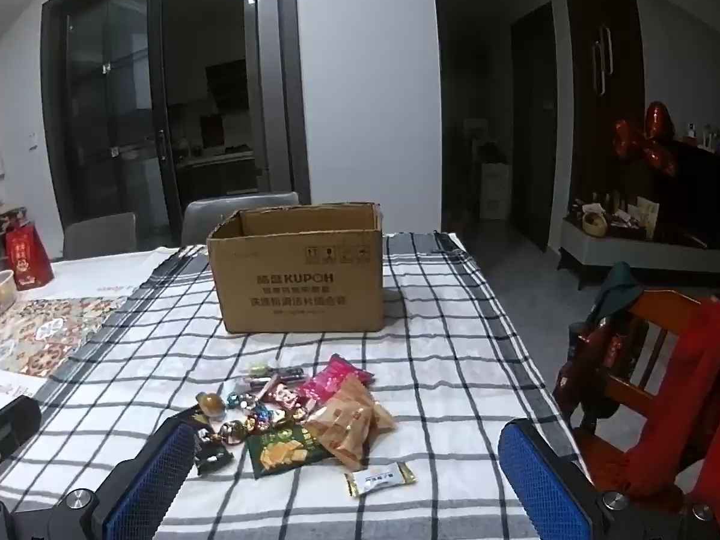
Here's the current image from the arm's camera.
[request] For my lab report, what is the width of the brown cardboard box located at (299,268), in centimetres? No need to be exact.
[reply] 23 centimetres
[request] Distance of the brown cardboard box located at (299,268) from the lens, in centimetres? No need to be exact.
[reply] 47 centimetres
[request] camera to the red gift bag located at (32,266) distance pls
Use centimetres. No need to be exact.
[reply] 78 centimetres
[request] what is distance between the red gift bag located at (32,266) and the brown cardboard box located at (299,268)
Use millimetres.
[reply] 911 millimetres
